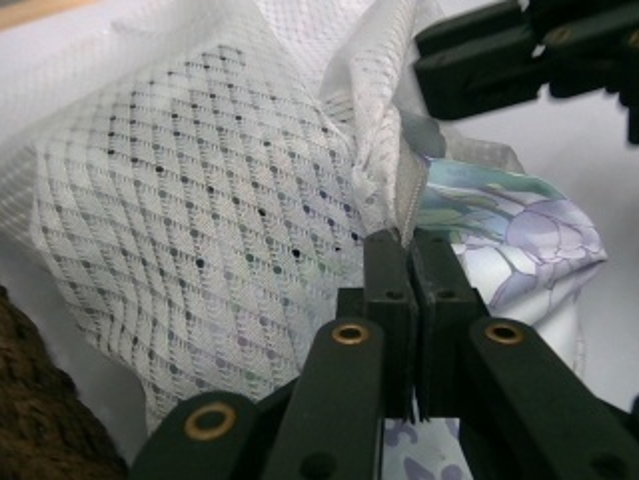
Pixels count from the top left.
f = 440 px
Where along the depth axis is pixel x=108, y=437, counting from the camera? [millimeters] Roughly is fine. Return JSON.
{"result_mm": 154}

From the camera, how far is pixel x=50, y=71? [millimeters] Roughly is fine. Return JSON.
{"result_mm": 292}

Pixel x=338, y=267 is how far from the camera? [millimeters] Roughly is fine. Return JSON.
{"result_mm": 123}

Give me the range from the camera to pixel x=266, y=113. [millimeters] Roughly is fine. Return JSON.
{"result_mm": 141}

Estimate how far from the lens pixel x=608, y=345 is. [millimeters] Roughly is fine. Return JSON.
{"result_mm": 171}

